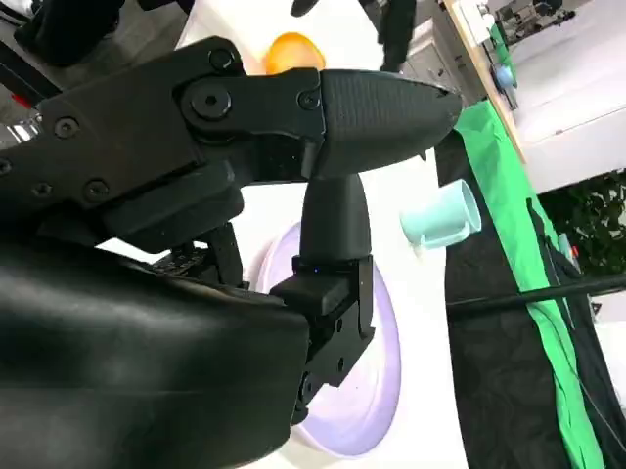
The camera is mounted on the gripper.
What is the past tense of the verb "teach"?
The past tense of "teach" is "taught".

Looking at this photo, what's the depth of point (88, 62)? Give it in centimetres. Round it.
~97 centimetres

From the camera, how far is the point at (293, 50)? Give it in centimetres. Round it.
~38 centimetres

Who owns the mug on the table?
I can't tell who owns it from the photo.

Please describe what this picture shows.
A black robotic gripper reaches over a white table with a light purple plate, a pale teal mug and an orange object on it, with black and bright green material off to the side.

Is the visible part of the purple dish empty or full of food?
The part that can be seen looks empty.

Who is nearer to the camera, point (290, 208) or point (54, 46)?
point (290, 208)

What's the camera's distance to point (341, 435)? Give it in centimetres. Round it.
~27 centimetres

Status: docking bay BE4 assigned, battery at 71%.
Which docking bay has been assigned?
The assigned docking bay is BE4.

